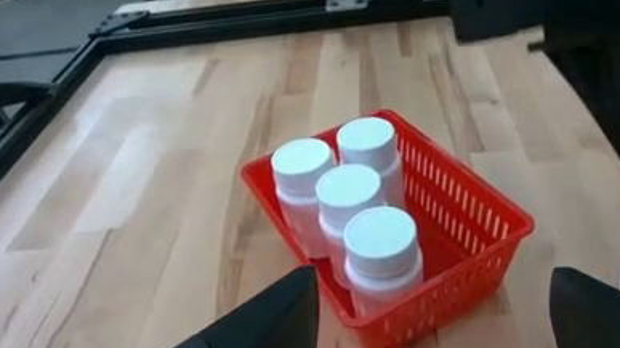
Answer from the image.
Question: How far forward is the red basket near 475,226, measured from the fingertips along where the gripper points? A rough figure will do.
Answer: about 19 centimetres

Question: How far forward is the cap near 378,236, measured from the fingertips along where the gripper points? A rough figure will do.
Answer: about 13 centimetres

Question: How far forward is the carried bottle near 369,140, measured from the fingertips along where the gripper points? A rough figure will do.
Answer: about 21 centimetres

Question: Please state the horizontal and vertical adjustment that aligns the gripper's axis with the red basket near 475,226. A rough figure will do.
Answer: right 4 centimetres, then down 7 centimetres

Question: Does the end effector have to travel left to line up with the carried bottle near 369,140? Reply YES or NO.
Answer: YES

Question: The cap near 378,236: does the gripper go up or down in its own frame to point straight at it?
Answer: down

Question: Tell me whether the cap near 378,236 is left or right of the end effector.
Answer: left

